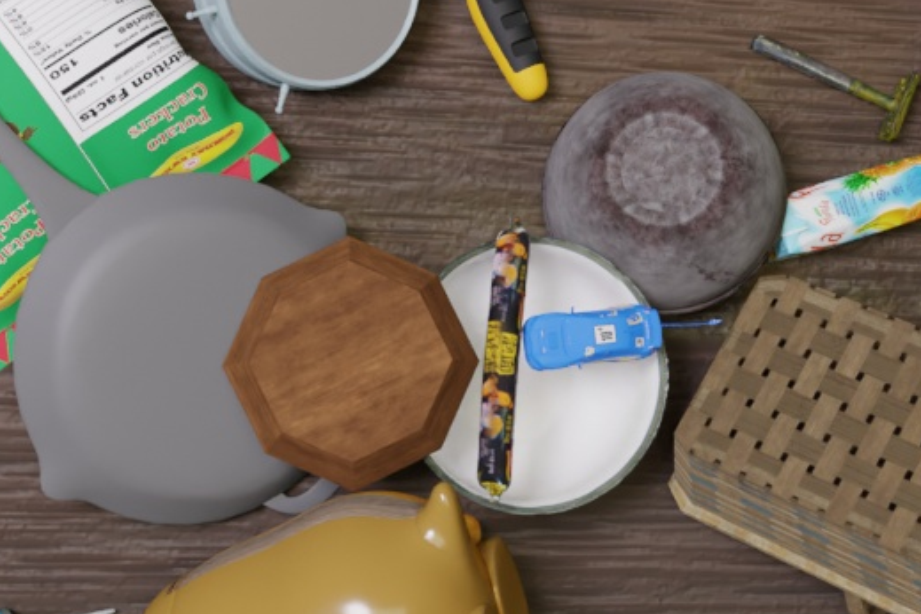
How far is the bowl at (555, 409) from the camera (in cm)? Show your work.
Edge pixels: (543, 239), (543, 516)
Actual span: about 15.7 cm
Span in the image = 516 - 239 = 277 px
Focal length: about 1630 px
Depth = focal length * actual span / span in the image = 1630 * 15.7 / 277 = 92.4 cm
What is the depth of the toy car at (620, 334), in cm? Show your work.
Edge pixels: (521, 342), (721, 324)
Actual span: about 10.7 cm
Span in the image = sqrt((721 - 521)^2 + (342 - 324)^2) = 201 px
Depth = focal length * actual span / span in the image = 1630 * 10.7 / 201 = 86.8 cm
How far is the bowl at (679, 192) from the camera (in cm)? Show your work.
Edge pixels: (568, 119), (768, 256)
Actual span: about 13.9 cm
Span in the image = sqrt((768 - 568)^2 + (256 - 119)^2) = 242 px
Depth = focal length * actual span / span in the image = 1630 * 13.9 / 242 = 93.6 cm
